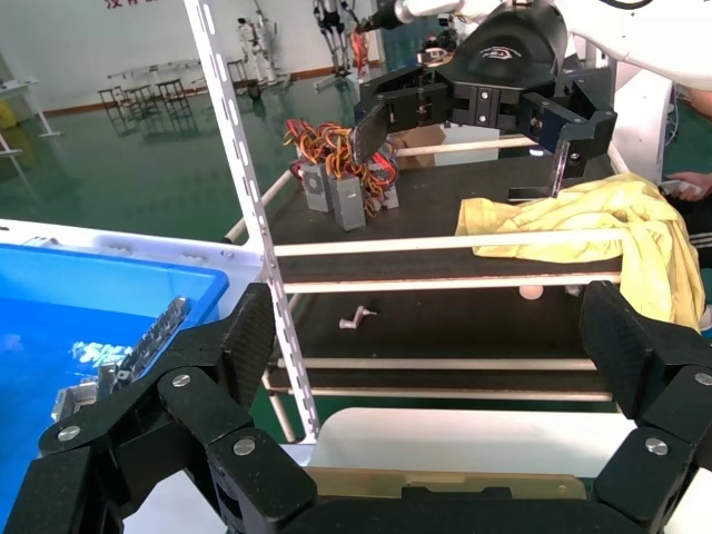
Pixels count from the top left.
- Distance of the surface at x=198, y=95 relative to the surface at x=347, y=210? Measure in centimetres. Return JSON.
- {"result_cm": 548.1}
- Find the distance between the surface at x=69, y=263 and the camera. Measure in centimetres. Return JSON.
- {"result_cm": 57.7}
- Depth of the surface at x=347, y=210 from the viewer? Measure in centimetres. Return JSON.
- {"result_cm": 134.3}
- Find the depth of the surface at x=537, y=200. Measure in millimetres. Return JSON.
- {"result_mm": 1175}
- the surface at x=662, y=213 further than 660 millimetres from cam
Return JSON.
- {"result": true}
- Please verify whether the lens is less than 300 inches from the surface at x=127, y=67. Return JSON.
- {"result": true}
